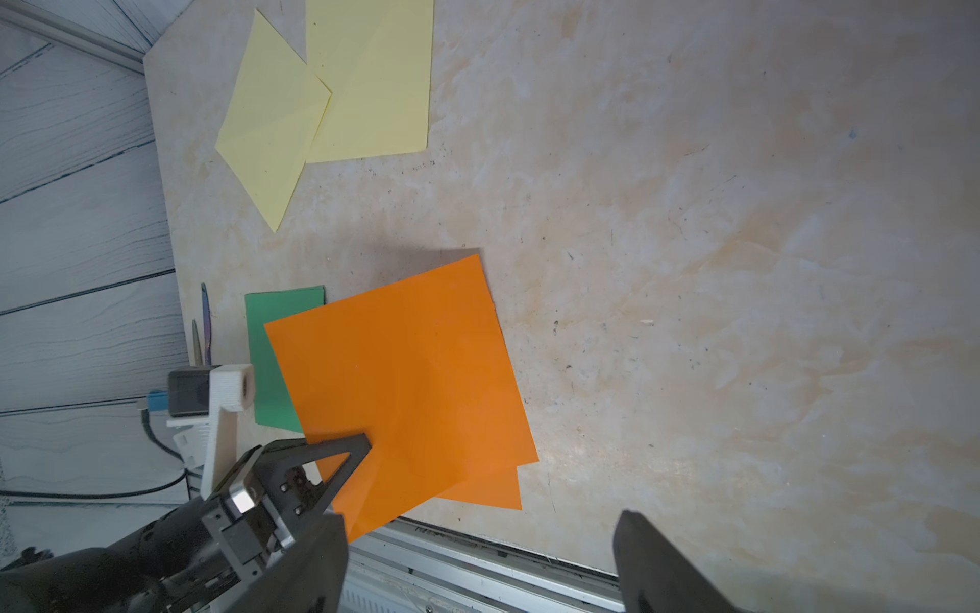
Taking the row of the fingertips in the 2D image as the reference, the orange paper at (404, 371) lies above it.
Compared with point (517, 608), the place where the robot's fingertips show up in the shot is higher.
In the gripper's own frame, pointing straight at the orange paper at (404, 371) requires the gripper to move down.
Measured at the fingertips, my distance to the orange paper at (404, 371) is 21 cm.
